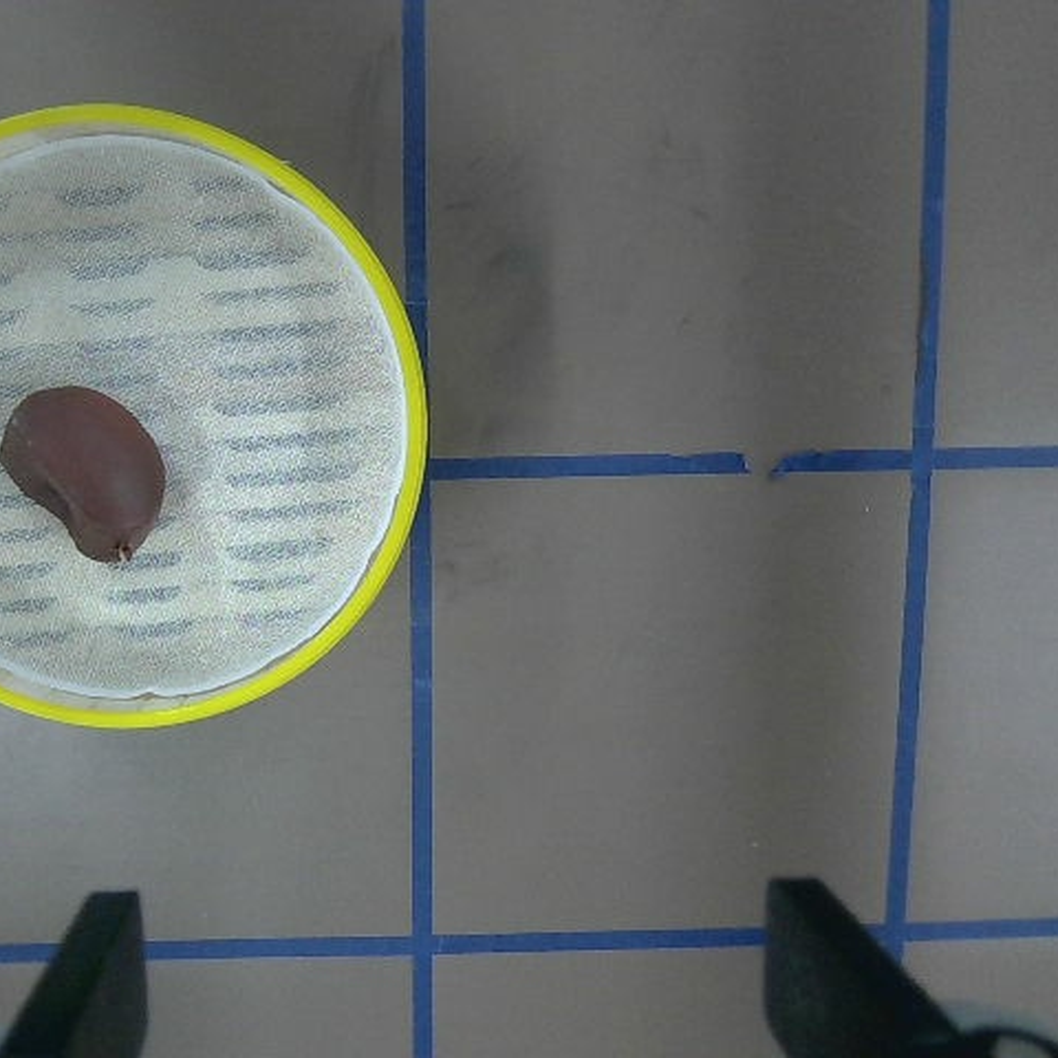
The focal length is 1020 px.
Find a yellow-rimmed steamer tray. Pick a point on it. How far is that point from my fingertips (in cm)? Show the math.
Where the fingertips would meet: pixel (448, 905), depth: about 16.0 cm
Yellow-rimmed steamer tray: pixel (124, 252), depth: about 38.7 cm
Forward = object depth - fingertip depth = 38.7 - 16.0 = 22.7 cm
Right of the fingertips: about -10.7 cm
Down from the fingertips: about -16.3 cm
Total distance = sqrt(forward^2 + right^2 + down^2) = sqrt(22.7^2 + (-10.7)^2 + (-16.3)^2) = 29.9 cm
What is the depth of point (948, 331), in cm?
47.0
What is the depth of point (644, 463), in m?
0.48
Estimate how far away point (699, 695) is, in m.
0.49
